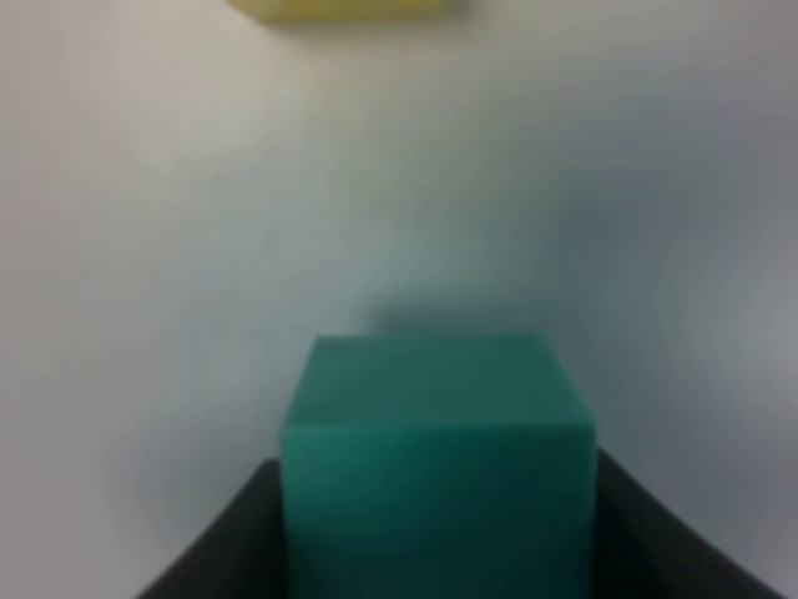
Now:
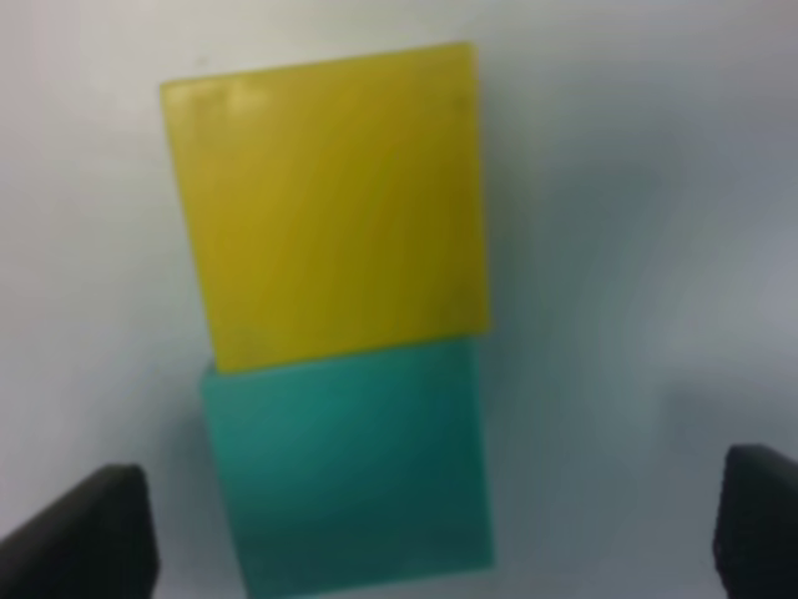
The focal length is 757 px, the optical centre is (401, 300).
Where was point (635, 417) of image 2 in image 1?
[605, 97]
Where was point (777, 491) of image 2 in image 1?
on the gripper
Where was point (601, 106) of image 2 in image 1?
out of view
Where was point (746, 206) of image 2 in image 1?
out of view
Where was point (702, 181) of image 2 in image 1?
out of view
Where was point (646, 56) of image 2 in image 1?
out of view
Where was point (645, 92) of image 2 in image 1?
out of view
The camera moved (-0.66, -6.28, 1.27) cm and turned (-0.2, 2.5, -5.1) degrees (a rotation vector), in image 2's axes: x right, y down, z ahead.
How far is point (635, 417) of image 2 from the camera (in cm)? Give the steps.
Match in image 1: (605, 97)
Lens distortion: small
Corrected for the turn = (605, 97) rotated by (0.2, -2.5, 5.1) degrees = (587, 114)
Parallax in y = 114 - 417 = -303 px
Pixels from centre = 114 - 300 = -186 px
Depth = (focal length * move down - pixels from centre * move ahead) / parallax = (757 * (-6.28) - (-186) * 1.27) / (-303) = (-4753.96 - (-236.22)) / (-303) = -4517.74 / (-303) = 14.9 cm
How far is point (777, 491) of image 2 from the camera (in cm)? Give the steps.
Match in image 1: it moves with the camera, so can't triangulate
Depth ≈ 10.1 cm
